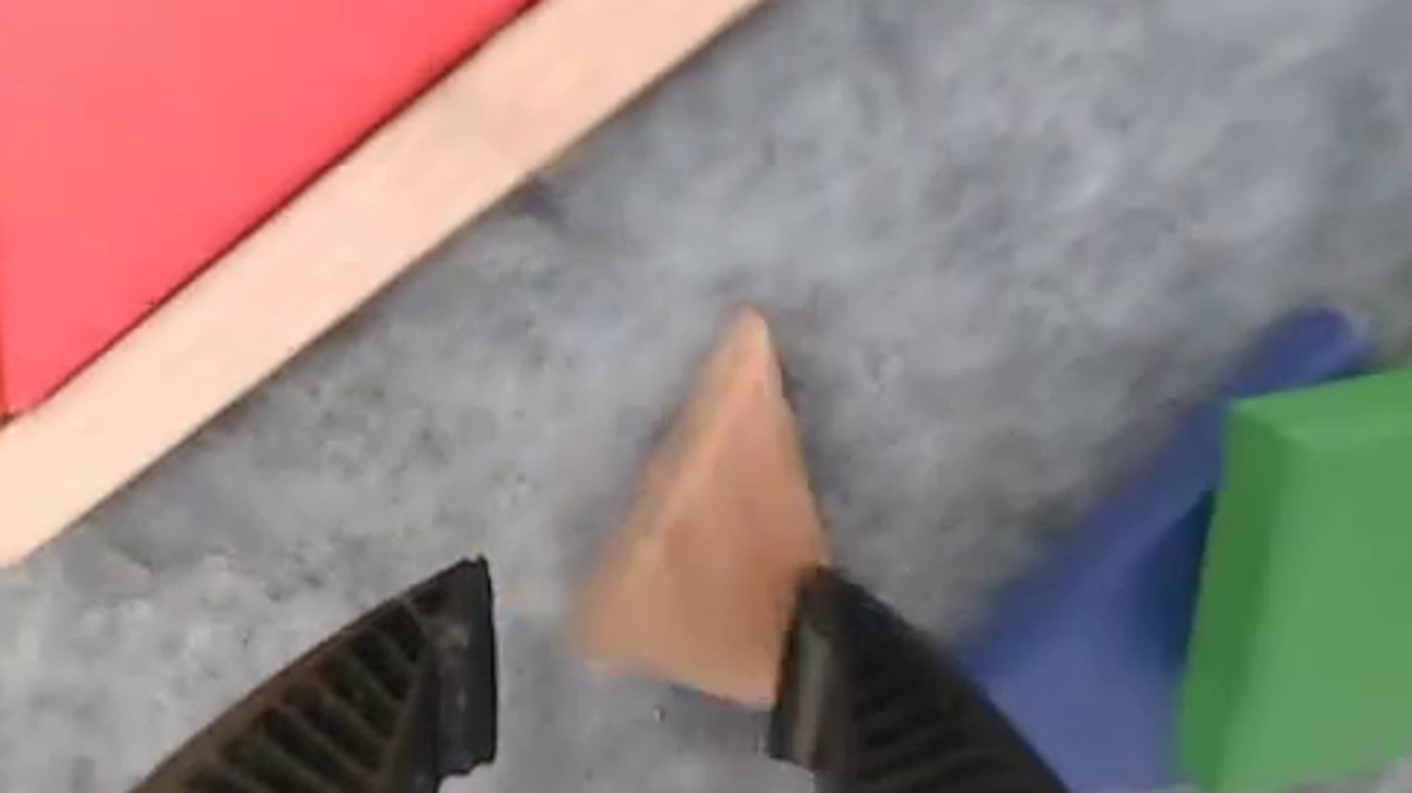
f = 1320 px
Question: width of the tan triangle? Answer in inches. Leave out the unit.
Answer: 0.7

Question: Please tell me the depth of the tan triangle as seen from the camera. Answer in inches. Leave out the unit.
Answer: 4.7

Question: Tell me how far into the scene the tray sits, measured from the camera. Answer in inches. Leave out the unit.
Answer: 4.1

